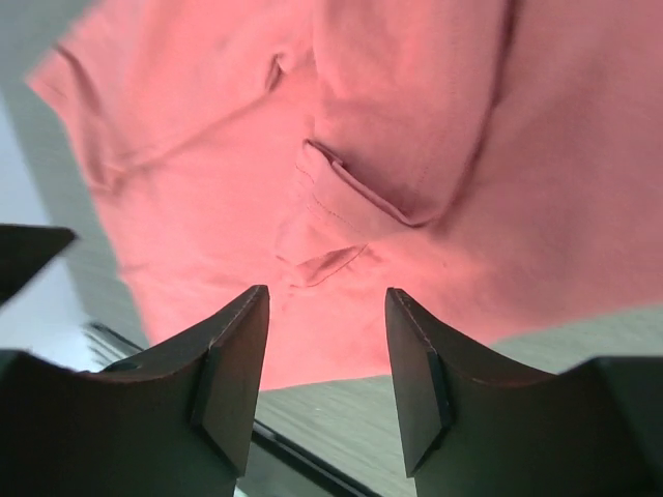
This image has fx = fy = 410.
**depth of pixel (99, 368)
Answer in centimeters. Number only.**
74.7

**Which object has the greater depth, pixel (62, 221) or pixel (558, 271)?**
pixel (62, 221)

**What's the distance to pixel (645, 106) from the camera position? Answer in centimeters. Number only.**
12.3

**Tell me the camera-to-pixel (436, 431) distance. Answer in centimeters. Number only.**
7.7

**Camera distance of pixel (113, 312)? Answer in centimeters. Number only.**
57.8

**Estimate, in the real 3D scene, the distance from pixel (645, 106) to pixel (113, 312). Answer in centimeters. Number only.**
62.8

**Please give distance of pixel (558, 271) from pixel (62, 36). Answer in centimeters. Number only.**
45.9

